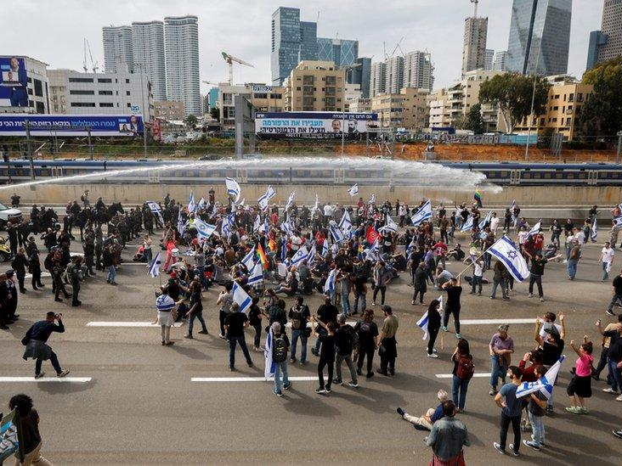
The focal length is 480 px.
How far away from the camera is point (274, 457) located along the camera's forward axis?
6951 millimetres

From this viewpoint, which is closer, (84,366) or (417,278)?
(84,366)

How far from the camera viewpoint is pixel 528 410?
23.2 ft

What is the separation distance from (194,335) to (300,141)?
56.6 meters

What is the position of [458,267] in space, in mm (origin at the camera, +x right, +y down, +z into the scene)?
(5701, 1349, 18496)

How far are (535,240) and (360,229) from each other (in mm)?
7126

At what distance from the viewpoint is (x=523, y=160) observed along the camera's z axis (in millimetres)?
57927

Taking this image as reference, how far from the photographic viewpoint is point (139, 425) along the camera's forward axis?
7.68 m

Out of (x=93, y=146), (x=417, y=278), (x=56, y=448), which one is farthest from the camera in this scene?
(x=93, y=146)

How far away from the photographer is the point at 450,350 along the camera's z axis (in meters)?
10.7

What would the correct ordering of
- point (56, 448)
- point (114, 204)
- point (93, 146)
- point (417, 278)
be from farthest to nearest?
point (93, 146)
point (114, 204)
point (417, 278)
point (56, 448)

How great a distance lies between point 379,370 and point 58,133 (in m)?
65.7

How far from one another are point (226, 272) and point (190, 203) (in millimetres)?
7659

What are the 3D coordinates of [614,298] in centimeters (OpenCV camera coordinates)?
(816, 176, 1290)

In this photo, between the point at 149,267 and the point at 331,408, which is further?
the point at 149,267

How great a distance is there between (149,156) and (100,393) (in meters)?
42.4

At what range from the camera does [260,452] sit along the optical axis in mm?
7061

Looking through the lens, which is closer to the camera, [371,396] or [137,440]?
[137,440]

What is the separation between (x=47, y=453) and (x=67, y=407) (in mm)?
1270

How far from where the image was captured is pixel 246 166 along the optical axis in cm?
3588

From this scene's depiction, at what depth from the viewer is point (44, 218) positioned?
70.9ft

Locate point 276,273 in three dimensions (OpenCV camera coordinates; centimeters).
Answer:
(-116, 137, 1598)

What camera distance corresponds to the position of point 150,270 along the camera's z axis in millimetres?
14159
